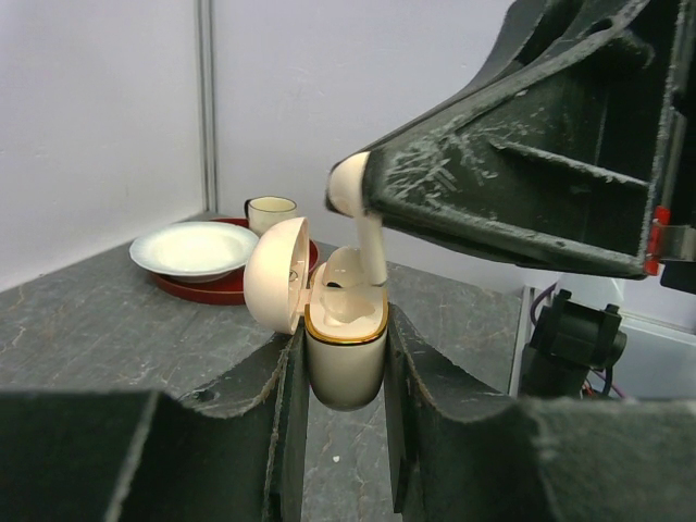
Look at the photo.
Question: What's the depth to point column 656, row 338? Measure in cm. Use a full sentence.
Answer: Point column 656, row 338 appears at a camera distance of 69.4 centimetres.

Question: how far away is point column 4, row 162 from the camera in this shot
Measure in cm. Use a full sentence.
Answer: The distance from the camera to point column 4, row 162 is 60.7 centimetres.

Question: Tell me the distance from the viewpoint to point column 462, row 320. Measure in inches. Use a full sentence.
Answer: The camera sees point column 462, row 320 at a depth of 26.8 inches.

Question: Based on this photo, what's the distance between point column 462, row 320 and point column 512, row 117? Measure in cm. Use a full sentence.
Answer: Between point column 462, row 320 and point column 512, row 117, the distance is 60.4 centimetres.

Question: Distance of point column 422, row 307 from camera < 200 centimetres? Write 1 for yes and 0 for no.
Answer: 1

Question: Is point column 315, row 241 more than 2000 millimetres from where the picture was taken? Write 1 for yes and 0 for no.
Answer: 0

